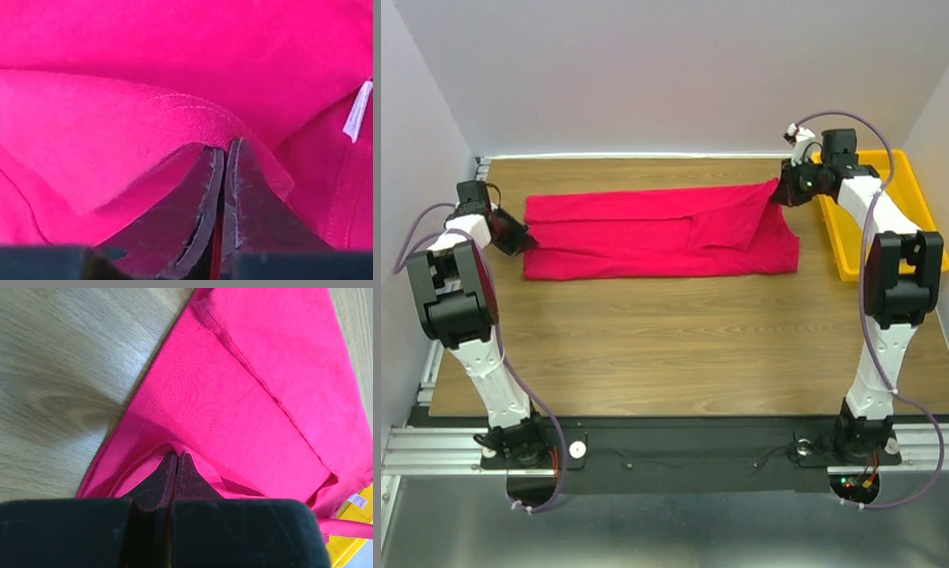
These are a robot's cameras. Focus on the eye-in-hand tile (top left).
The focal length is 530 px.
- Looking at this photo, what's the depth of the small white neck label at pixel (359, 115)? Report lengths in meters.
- 0.222 meters
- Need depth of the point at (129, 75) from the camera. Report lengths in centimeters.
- 26.8 centimeters
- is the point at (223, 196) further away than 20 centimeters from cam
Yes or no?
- No
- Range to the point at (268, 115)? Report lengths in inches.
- 9.5 inches
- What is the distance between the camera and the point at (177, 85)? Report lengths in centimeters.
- 25.9 centimeters
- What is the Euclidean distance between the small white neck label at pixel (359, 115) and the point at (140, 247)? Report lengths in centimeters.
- 16.5 centimeters
